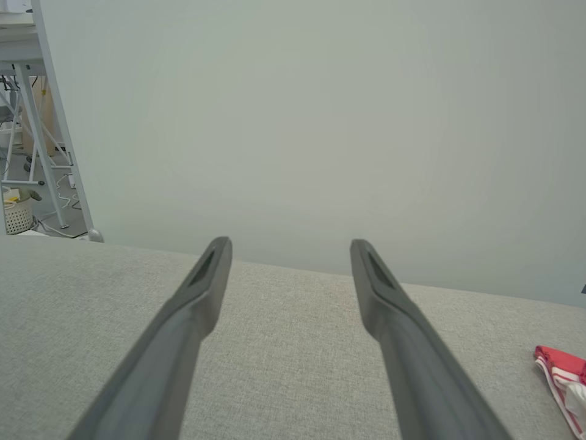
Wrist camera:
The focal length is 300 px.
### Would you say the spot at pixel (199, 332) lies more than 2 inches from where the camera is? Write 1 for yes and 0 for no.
1

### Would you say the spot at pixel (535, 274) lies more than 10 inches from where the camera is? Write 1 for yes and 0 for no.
1

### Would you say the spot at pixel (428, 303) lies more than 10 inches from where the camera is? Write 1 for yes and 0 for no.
1

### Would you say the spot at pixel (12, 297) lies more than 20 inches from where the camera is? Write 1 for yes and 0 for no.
0

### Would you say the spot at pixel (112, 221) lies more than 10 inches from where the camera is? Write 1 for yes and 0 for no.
1

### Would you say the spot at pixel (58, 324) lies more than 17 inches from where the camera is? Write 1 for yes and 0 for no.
0

